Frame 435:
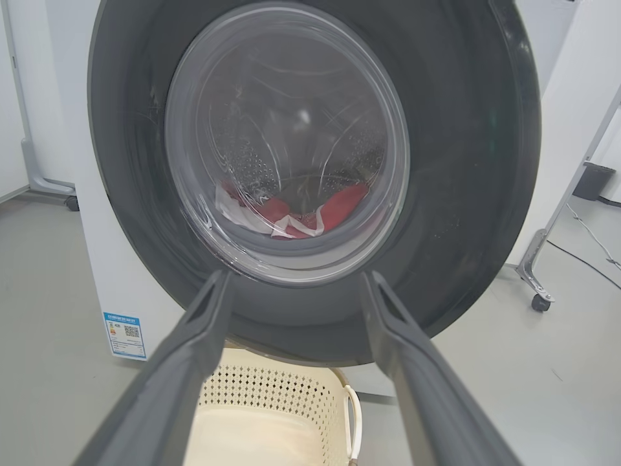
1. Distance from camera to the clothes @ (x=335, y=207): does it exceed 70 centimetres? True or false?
false
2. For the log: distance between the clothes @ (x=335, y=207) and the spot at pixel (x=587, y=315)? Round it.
117 centimetres
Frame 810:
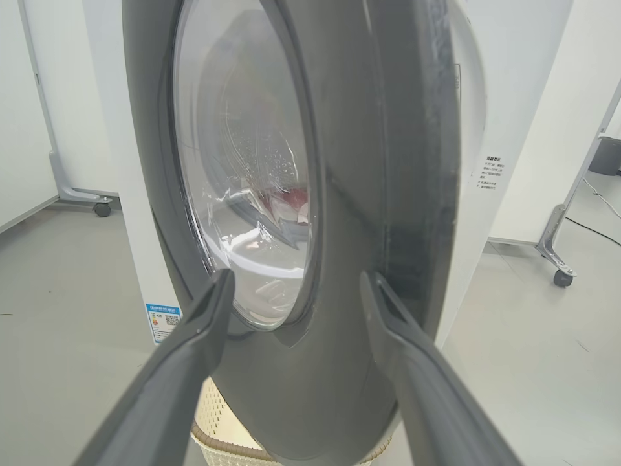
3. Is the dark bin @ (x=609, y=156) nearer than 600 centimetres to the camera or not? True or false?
true
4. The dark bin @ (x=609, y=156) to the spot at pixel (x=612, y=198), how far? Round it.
90 centimetres
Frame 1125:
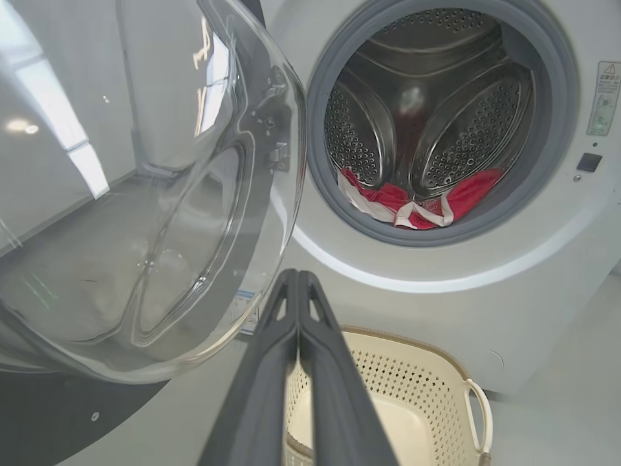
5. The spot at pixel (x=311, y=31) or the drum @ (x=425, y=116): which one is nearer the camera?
the spot at pixel (x=311, y=31)
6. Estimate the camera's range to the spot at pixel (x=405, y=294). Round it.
51 centimetres
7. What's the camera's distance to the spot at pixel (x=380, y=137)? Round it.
71 centimetres
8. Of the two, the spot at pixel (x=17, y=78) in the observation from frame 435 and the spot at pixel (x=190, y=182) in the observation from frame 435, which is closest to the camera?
the spot at pixel (x=190, y=182) in the observation from frame 435
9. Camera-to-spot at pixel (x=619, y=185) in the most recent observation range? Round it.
37 centimetres
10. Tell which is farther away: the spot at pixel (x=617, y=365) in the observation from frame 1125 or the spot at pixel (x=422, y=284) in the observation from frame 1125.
the spot at pixel (x=617, y=365) in the observation from frame 1125
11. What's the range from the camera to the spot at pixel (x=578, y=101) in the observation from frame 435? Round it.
90 centimetres
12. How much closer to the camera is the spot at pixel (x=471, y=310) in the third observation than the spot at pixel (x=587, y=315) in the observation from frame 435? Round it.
59 centimetres
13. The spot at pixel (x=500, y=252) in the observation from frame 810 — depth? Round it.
125 centimetres
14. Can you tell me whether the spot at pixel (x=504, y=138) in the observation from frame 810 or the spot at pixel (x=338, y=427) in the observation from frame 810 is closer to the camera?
the spot at pixel (x=338, y=427) in the observation from frame 810
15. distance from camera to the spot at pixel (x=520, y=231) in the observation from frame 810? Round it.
116 centimetres
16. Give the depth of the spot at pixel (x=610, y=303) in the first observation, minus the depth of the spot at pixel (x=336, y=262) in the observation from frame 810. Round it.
108 centimetres
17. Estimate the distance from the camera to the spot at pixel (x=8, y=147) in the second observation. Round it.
90 centimetres
